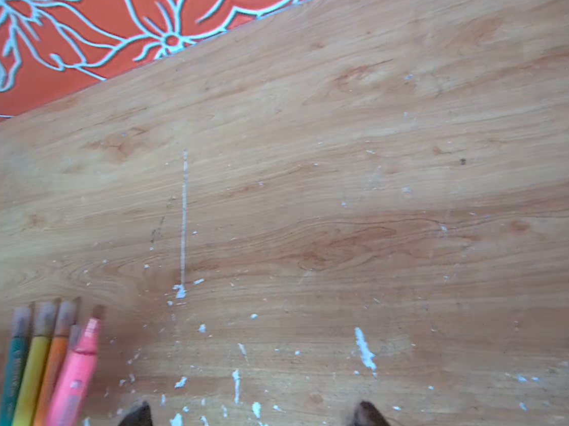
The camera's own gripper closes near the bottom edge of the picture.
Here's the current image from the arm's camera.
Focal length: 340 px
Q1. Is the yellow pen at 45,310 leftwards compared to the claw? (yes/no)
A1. Yes.

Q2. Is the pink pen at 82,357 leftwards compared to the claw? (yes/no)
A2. Yes.

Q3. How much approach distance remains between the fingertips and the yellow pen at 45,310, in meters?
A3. 0.244 meters.

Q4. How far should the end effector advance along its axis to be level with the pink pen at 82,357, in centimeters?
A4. 8.2 centimeters.

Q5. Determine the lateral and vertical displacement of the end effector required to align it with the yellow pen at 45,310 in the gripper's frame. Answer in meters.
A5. Left: 0.229 meters, down: 0.165 meters.

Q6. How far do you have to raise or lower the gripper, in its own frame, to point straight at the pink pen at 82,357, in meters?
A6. Down: 0.063 meters.

